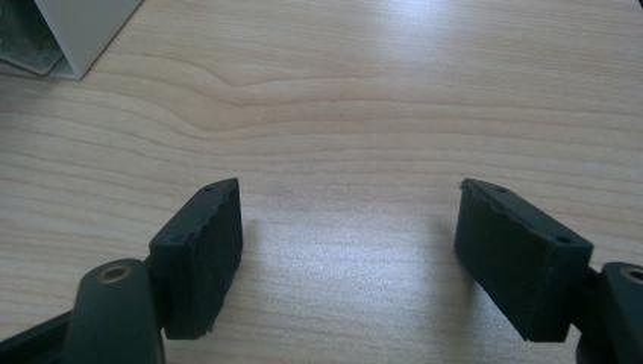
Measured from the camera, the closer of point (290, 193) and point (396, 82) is point (290, 193).
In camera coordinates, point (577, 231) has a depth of eleven centimetres.
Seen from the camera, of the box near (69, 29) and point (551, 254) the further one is the box near (69, 29).
